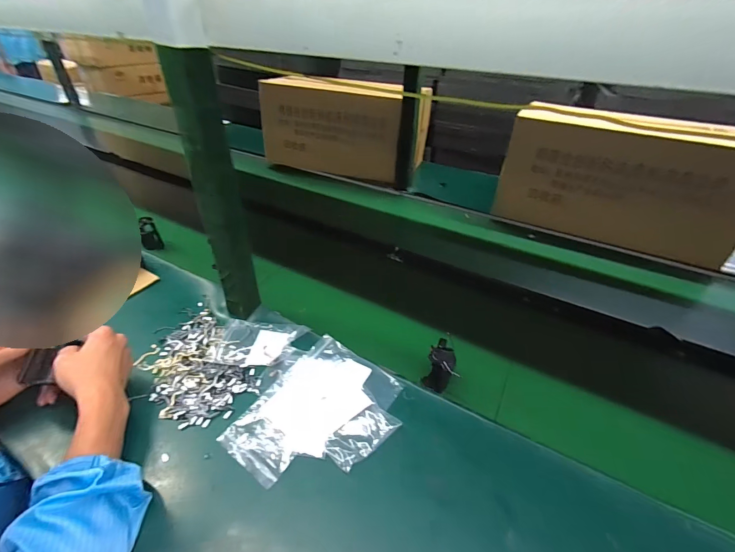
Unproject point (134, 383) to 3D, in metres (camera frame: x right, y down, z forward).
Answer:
(-0.346, 0.159, 0.516)

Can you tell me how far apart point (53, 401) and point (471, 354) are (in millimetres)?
624

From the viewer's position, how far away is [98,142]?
1.87 m

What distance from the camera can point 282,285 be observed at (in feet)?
2.43

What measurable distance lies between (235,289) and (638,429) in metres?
0.62

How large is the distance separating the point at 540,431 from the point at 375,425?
226mm

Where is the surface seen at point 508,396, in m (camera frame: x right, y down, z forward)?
(0.212, 0.181, 0.524)

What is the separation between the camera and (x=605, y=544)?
1.201 feet

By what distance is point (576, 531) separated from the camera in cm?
37.4

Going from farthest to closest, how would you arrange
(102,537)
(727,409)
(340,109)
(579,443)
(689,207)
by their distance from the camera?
(340,109) → (689,207) → (727,409) → (579,443) → (102,537)

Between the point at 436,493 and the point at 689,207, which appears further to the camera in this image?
the point at 689,207

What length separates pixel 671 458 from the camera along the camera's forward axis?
0.46m

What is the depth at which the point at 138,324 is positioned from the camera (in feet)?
1.94

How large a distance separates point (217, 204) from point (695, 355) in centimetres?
81.5

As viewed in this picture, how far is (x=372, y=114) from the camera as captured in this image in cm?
105.0

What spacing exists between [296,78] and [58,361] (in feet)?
3.09

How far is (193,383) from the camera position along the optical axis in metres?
0.51

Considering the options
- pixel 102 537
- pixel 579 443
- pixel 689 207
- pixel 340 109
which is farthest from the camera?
pixel 340 109

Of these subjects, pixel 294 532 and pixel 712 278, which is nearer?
pixel 294 532

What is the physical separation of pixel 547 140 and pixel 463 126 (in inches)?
21.13

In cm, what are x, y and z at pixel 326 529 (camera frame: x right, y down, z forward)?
(-4.4, 27.3, 37.6)

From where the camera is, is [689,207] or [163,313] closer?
[163,313]

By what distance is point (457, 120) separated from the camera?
1329 millimetres
